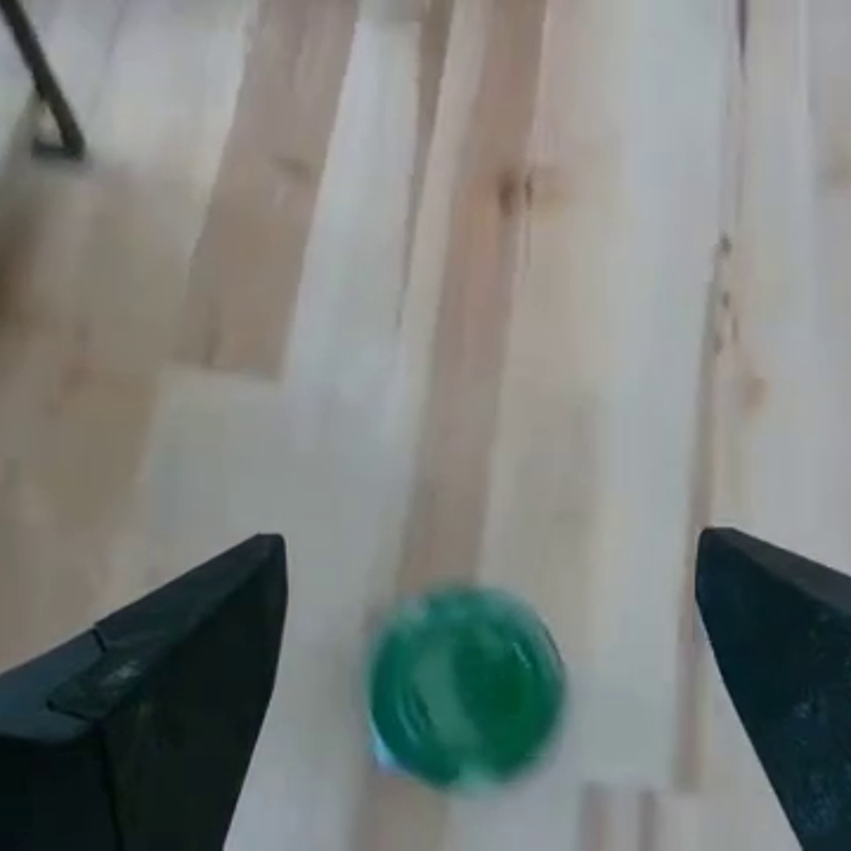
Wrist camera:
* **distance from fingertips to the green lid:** 6.5 cm
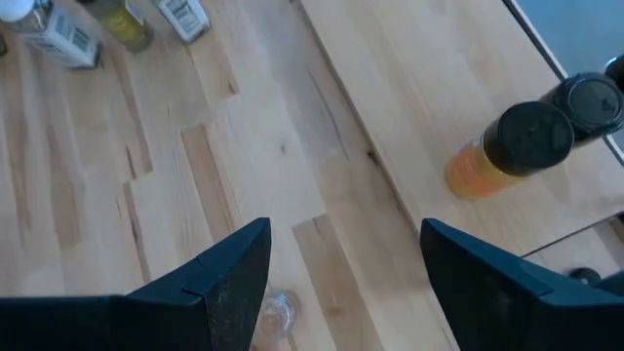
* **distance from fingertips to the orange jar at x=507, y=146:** 14.0 cm
